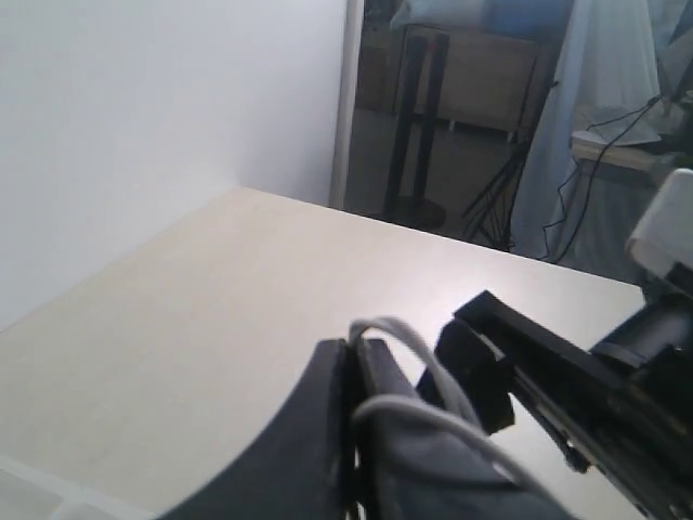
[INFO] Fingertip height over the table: 12 inches.
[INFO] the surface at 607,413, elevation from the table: 11 inches.
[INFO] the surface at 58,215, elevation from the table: 4 inches.
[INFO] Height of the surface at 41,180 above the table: 6 inches.
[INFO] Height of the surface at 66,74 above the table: 10 inches.
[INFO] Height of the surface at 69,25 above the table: 12 inches.
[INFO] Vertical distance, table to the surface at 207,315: 0 inches.
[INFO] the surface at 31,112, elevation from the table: 9 inches.
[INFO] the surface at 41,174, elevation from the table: 6 inches.
